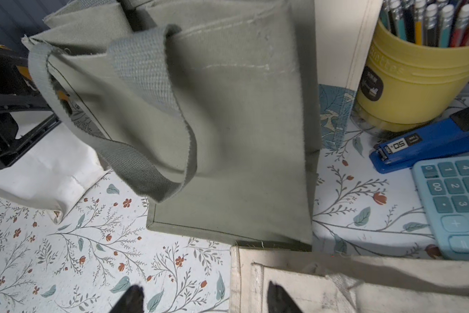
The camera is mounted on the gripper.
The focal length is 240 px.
Toward which side of the frame must the blue stapler at (465, 133) be moved to get to the bag at (216, 59)? Say left or right.

Left.

If the robot picked up the bag at (216, 59), would it need to carry it left or right to reach the yellow pencil cup at (414, 78)?

Right.

Relative to where the bag at (216, 59) is, is the yellow pencil cup at (414, 78) farther from the lens or closer to it?

Farther.

Determine whether the bag at (216, 59) is down or up from the blue stapler at (465, 133) in the image.

Up.

To head to the yellow pencil cup at (414, 78), should the blue stapler at (465, 133) move down or up in the image?

Up.

